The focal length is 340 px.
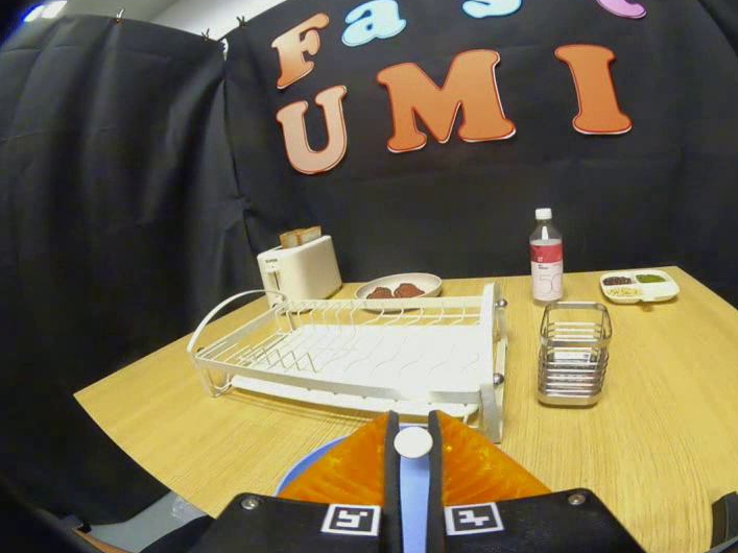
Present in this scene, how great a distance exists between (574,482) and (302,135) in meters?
1.12

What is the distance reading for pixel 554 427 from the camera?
0.834 ft

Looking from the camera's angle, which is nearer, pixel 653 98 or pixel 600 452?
pixel 600 452

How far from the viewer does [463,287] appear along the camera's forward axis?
2.387 feet

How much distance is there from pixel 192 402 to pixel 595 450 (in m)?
0.49

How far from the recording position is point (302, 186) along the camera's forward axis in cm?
104.5

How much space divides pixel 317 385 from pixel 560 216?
27.71 inches

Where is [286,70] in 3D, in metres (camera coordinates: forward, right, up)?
(0.931, -0.305, 0.789)

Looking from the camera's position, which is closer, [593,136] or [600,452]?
[600,452]

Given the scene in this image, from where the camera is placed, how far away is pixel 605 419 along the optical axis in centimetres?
23.5

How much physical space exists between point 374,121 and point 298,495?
96.2 cm

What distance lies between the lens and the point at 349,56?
0.82 metres

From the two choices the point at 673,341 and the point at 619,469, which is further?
the point at 673,341

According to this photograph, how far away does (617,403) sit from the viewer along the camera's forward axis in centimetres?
25.0

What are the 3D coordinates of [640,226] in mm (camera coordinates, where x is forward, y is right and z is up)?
(617, 637, 137)

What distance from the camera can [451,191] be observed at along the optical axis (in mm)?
824

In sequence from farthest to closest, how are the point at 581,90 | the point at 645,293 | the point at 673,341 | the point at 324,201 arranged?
the point at 324,201, the point at 581,90, the point at 645,293, the point at 673,341

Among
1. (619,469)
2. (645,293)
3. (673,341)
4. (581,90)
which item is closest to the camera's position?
(619,469)

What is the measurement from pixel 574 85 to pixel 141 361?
47.51 inches

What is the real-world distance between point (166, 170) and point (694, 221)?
5.038ft

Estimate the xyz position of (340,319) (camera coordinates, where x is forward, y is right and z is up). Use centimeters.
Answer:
(66.0, -5.6, -9.6)

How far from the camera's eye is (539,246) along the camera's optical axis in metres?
0.51

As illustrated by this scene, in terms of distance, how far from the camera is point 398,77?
78.0 cm
